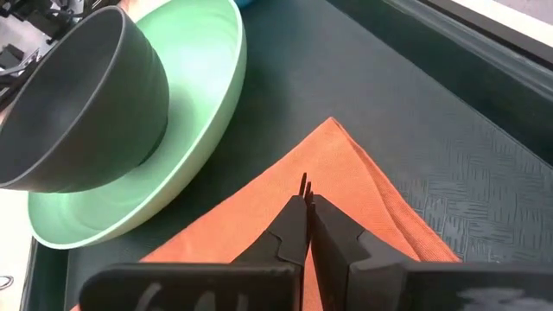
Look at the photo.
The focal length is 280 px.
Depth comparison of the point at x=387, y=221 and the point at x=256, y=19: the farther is the point at x=256, y=19.
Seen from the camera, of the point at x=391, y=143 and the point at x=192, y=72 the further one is the point at x=192, y=72.
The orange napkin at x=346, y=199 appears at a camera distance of 136 millimeters.
